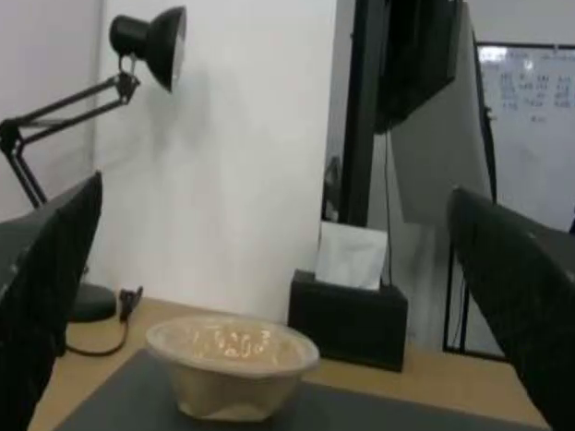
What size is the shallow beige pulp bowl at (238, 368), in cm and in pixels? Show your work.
Physical size ≈ 16.6 cm
Endpoints: (167, 368), (312, 368)
Size in the image = 312 - 167 = 145 px
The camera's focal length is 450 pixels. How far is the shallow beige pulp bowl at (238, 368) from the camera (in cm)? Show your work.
Distance = focal length · physical size / size in the image = 450 · 16.6 / 145 = 51.5 cm
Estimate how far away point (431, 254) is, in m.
2.92
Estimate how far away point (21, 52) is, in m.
1.02
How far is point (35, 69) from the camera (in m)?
1.02
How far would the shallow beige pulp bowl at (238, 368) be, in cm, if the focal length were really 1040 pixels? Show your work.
Distance = focal length · physical size / size in the image = 1040 · 16.6 / 145 = 119.1 cm
